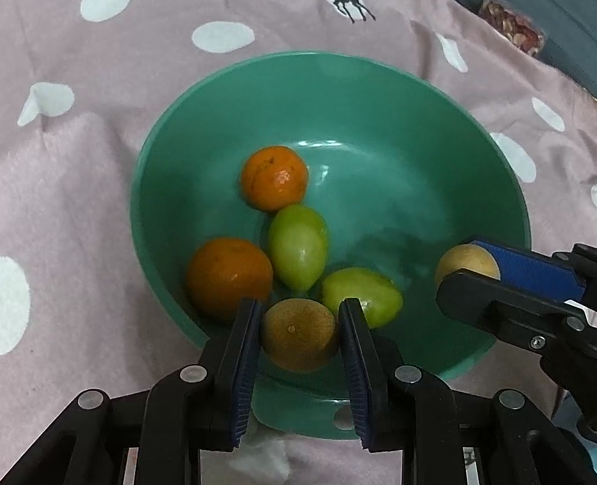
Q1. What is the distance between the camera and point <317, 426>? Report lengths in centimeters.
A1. 11.4

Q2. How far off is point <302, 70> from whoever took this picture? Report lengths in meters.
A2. 0.208

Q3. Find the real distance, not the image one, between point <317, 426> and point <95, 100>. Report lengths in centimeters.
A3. 30.4

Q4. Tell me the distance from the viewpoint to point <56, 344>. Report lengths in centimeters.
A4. 16.9

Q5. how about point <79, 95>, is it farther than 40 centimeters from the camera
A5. no

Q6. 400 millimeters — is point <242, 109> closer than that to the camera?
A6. yes

